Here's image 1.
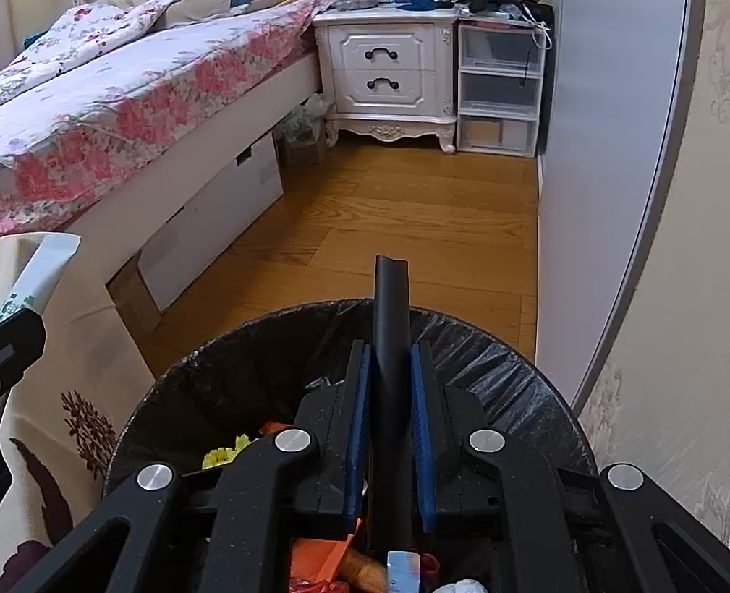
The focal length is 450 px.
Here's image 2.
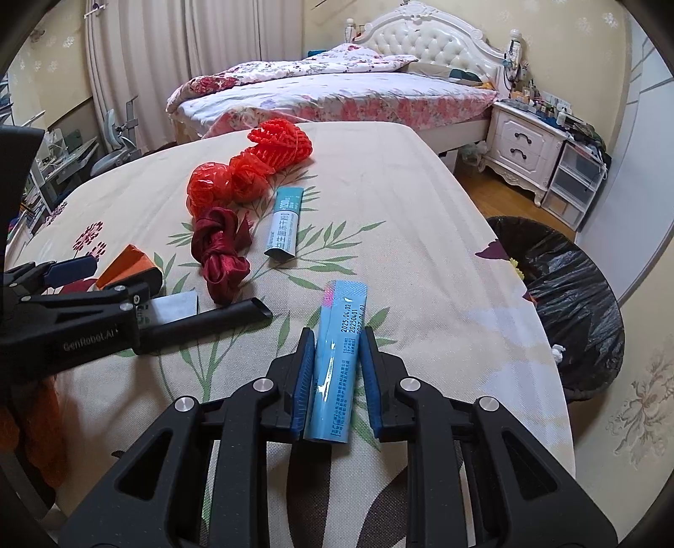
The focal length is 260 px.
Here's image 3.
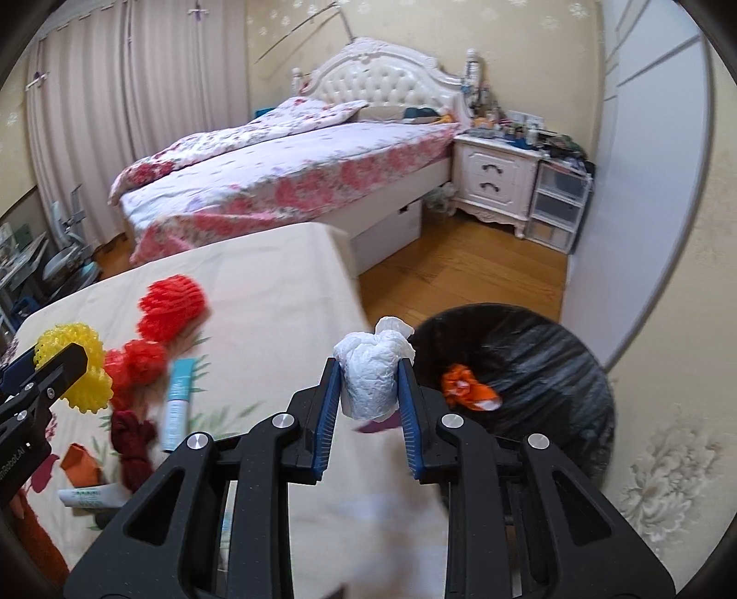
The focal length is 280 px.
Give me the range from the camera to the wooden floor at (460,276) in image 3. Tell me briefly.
134.4 cm.

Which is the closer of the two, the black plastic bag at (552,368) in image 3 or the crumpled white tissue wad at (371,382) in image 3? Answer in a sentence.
It looks like the crumpled white tissue wad is nearer.

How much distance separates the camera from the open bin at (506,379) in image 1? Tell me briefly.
25.7 cm, roughly.

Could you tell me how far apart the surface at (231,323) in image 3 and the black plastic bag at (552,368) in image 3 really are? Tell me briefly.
Roughly 37.6 cm in a straight line.

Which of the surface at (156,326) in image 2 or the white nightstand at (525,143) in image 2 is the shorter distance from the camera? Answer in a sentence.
The nearer one is the surface at (156,326) in image 2.

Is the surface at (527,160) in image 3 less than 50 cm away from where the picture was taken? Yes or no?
no

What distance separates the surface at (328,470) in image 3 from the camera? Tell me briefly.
Roughly 15.0 cm from the viewpoint.

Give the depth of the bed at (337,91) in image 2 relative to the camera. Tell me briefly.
Somewhere near 71.0 cm.

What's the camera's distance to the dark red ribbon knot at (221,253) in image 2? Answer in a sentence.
The camera is 14.7 cm from the dark red ribbon knot at (221,253) in image 2.

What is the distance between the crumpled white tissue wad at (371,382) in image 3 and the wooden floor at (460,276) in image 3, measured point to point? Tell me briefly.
About 131.7 cm, straight-line.

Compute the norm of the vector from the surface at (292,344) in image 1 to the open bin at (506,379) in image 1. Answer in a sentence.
My estimate is 14.9 cm.

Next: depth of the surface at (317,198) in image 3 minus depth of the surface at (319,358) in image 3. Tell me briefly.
Close to 67.2 cm.

